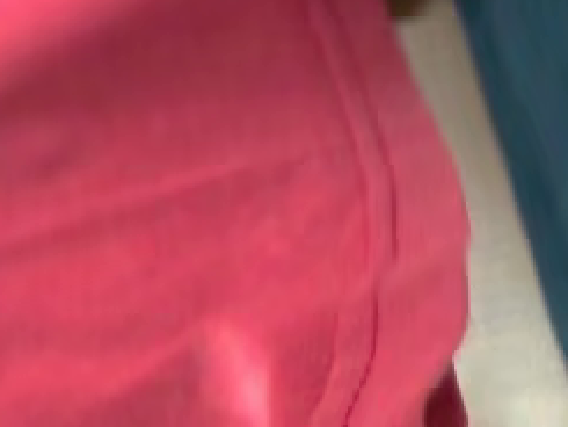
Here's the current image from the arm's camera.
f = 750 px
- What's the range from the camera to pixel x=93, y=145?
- 19.7 cm
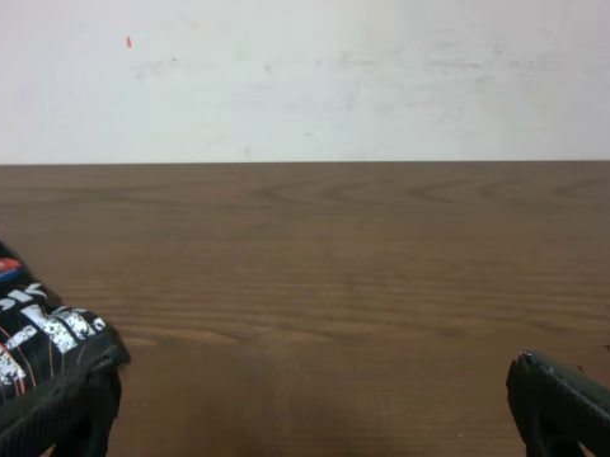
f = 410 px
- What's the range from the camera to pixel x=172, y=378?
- 29.3 cm
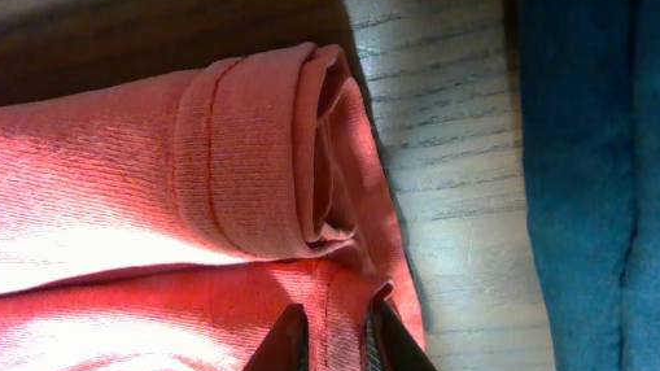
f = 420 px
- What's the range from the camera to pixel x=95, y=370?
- 13.1 cm
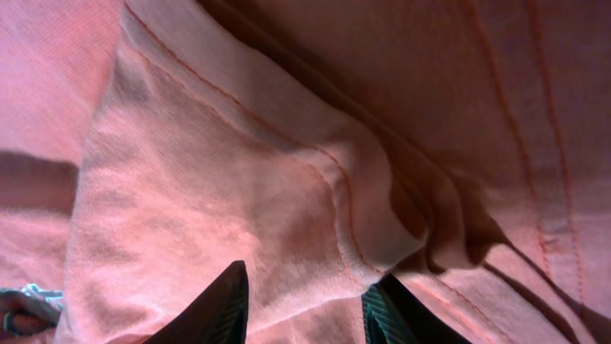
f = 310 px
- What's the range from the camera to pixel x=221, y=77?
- 7.9 cm
